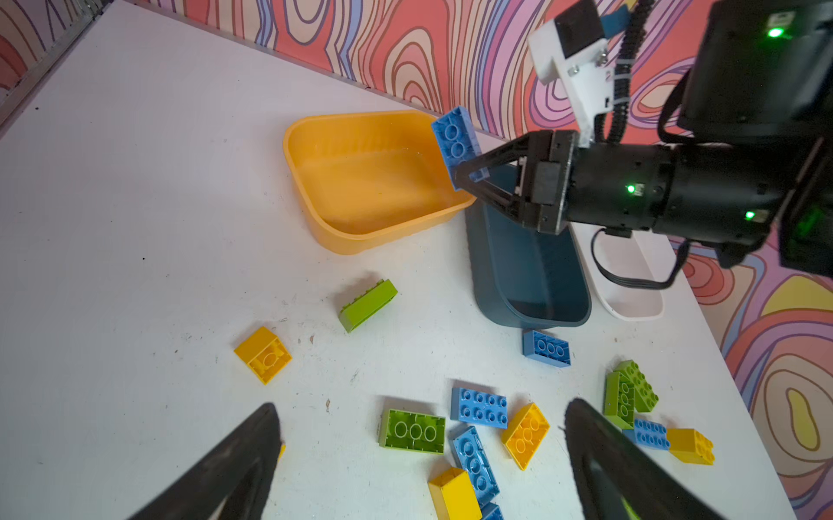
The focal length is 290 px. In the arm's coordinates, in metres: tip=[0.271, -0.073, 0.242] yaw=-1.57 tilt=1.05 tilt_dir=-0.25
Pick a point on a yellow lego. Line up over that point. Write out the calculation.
Yellow lego: pixel (522, 437)
Where the gripper would land: (319, 434)
Offset right in the image: about 0.224 m
Offset up in the image: about -0.004 m
Image right, in the arm's axes = (cos(yaw), sin(yaw)) = (cos(-1.57), sin(-1.57)) = (0.001, -1.000)
Image up, in the arm's axes = (-sin(yaw), cos(yaw)) = (1.000, 0.001)
Move = offset right * image right + offset up * image up = 0.224 * (0.001, -1.000) + (-0.004) * (1.000, 0.001) = (-0.004, -0.224) m
Goal = tip + move = (0.271, -0.073) + (-0.004, -0.224) = (0.267, -0.297) m
Distance to move = sqrt((-0.004)^2 + (-0.224)^2) = 0.224 m
Lined up to begin with (within 0.02 m)? 0.224 >= 0.02, so no
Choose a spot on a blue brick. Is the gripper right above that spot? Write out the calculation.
Blue brick: pixel (475, 407)
Where the gripper would land: (319, 434)
Offset right in the image: about 0.165 m
Offset up in the image: about 0.025 m
Image right, in the arm's axes = (cos(yaw), sin(yaw)) = (cos(-1.57), sin(-1.57)) = (0.001, -1.000)
Image up, in the arm's axes = (-sin(yaw), cos(yaw)) = (1.000, 0.001)
Move = offset right * image right + offset up * image up = 0.165 * (0.001, -1.000) + 0.025 * (1.000, 0.001) = (0.025, -0.165) m
Goal = tip + move = (0.271, -0.073) + (0.025, -0.165) = (0.296, -0.238) m
Distance to move = sqrt(0.025^2 + (-0.165)^2) = 0.167 m
Lined up (within 0.02 m)? 0.167 >= 0.02, so no
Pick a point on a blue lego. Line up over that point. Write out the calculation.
Blue lego: pixel (545, 349)
Where the gripper would land: (319, 434)
Offset right in the image: about 0.282 m
Offset up in the image: about 0.094 m
Image right, in the arm's axes = (cos(yaw), sin(yaw)) = (cos(-1.57), sin(-1.57)) = (0.001, -1.000)
Image up, in the arm's axes = (-sin(yaw), cos(yaw)) = (1.000, 0.001)
Move = offset right * image right + offset up * image up = 0.282 * (0.001, -1.000) + 0.094 * (1.000, 0.001) = (0.094, -0.282) m
Goal = tip + move = (0.271, -0.073) + (0.094, -0.282) = (0.365, -0.355) m
Distance to move = sqrt(0.094^2 + (-0.282)^2) = 0.297 m
Lined up to begin with (within 0.02 m)? 0.297 >= 0.02, so no
